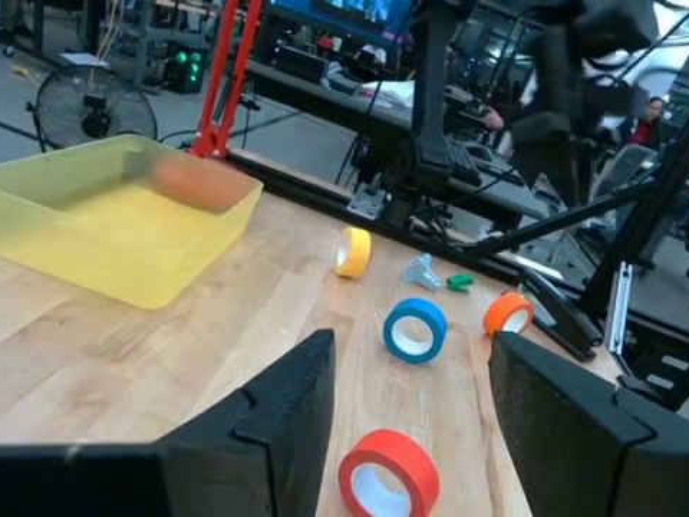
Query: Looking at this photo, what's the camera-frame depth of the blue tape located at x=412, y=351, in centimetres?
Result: I'd say 47.4 cm.
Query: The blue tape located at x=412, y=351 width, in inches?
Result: Roughly 2.5 in.
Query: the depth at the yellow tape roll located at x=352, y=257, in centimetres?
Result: 58.0 cm from the camera.
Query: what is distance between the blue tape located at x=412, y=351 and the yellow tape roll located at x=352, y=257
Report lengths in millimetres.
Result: It comes to 157 mm.
